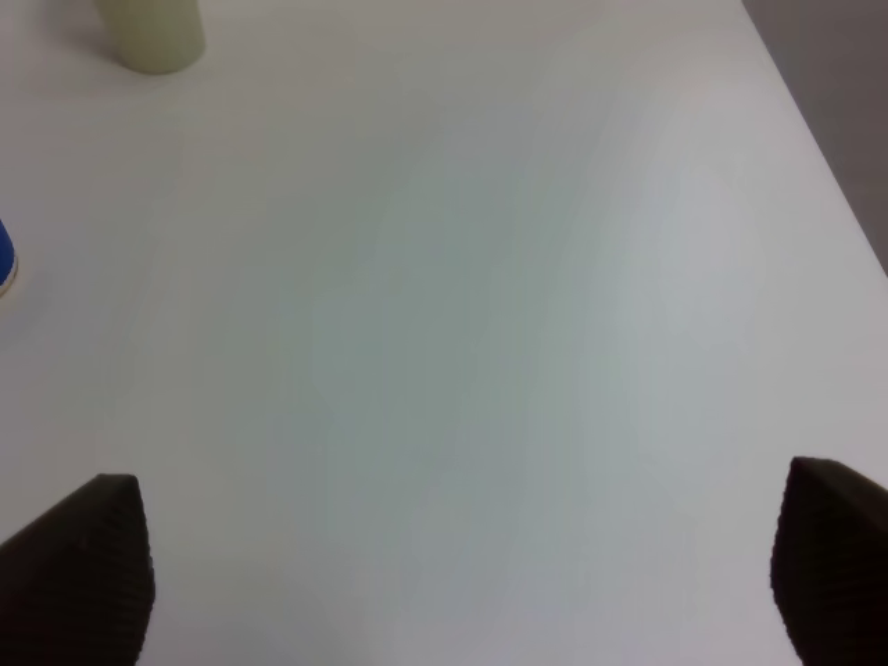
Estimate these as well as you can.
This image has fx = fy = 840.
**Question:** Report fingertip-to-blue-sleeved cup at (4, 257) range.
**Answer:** 349 millimetres

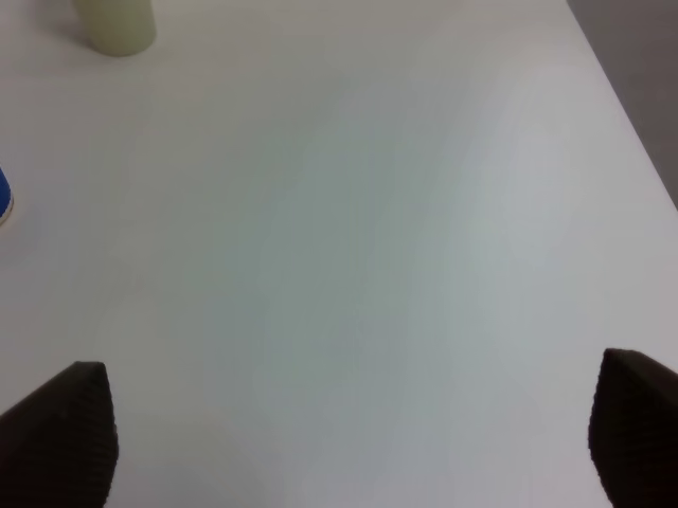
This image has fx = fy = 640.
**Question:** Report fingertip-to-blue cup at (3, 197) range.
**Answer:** 350 millimetres

